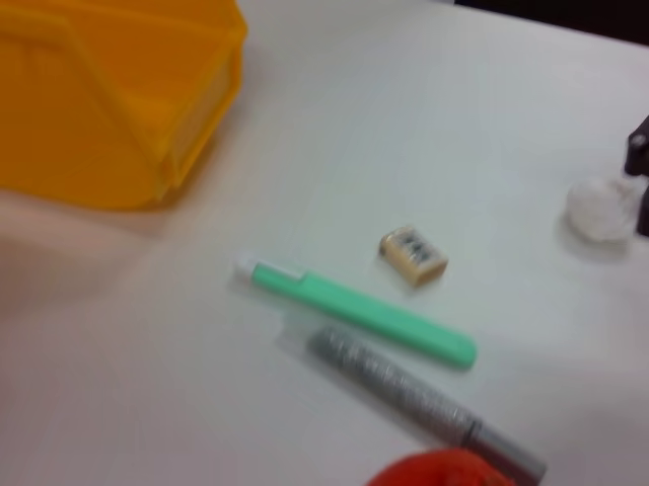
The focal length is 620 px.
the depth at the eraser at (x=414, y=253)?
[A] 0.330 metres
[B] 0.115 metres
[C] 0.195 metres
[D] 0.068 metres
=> A
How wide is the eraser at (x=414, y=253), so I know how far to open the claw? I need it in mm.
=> 23 millimetres
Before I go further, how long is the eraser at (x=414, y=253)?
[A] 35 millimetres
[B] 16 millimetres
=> A
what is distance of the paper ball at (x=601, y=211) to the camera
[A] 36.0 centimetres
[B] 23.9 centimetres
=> A
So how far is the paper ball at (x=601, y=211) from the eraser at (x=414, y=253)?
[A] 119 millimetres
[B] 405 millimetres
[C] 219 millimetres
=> A
